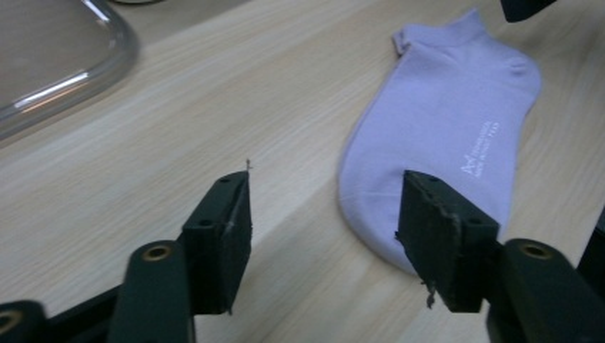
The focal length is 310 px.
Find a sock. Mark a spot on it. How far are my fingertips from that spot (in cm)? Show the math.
Where the fingertips would meet: at (329, 192), depth ≈ 11.4 cm
Sock: at (440, 125), depth ≈ 18.1 cm
Ahead = object depth − fingertip depth = 18.1 − 11.4 = 6.7 cm
Right of the fingertips ≈ 7.1 cm
Down from the fingertips ≈ -3.5 cm
Distance = √(ahead² + right² + down²) = √(6.7² + 7.1² + (-3.5)²) = 10.4 cm
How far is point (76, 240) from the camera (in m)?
0.116
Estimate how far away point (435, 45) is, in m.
0.220
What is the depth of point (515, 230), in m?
0.152
